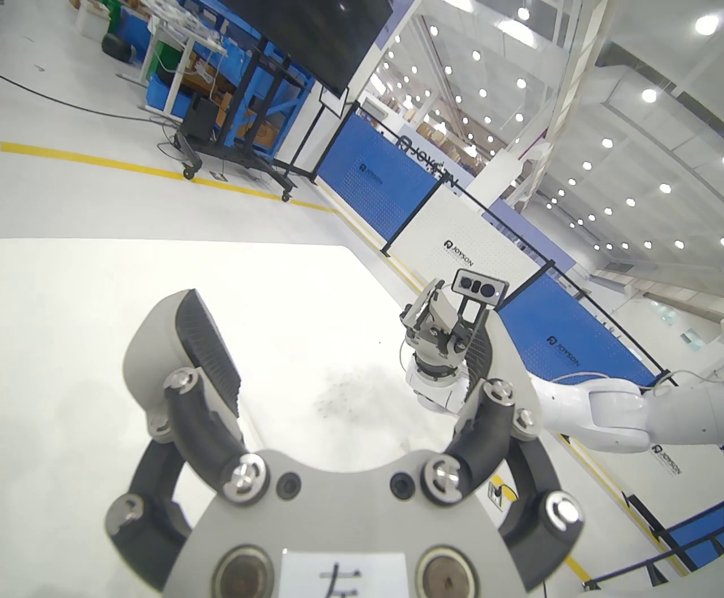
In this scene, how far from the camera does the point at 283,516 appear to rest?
0.181ft

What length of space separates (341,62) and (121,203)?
1.994 meters

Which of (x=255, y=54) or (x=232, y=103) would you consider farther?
(x=232, y=103)

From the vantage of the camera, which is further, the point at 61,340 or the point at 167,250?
the point at 167,250

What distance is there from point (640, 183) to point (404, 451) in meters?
6.371

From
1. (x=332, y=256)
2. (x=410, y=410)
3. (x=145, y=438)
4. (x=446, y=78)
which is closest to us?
(x=145, y=438)

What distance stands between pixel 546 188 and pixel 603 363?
494.9 centimetres

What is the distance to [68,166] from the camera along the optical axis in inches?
49.42

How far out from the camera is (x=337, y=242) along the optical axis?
9.111 feet

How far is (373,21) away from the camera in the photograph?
2.032 m

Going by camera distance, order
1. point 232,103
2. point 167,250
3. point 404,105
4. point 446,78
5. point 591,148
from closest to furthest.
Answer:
point 167,250
point 232,103
point 591,148
point 446,78
point 404,105

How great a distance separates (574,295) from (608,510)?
7.092ft

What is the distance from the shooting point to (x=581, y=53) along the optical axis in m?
3.035

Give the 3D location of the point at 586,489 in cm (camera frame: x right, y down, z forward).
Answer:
(227.4, 184.2, 241.0)

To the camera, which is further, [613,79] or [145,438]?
[613,79]

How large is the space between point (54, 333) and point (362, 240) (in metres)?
3.207

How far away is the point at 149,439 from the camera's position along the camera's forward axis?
0.237m

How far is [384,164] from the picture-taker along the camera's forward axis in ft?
10.702

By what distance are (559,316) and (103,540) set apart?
3.493 m

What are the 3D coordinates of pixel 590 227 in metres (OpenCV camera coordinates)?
(5.289, -1.576, 5.720)

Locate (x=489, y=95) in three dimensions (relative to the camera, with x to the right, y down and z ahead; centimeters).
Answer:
(282.5, -417.0, 531.7)

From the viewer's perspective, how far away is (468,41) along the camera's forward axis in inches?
181.68

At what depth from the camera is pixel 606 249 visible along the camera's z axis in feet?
18.760
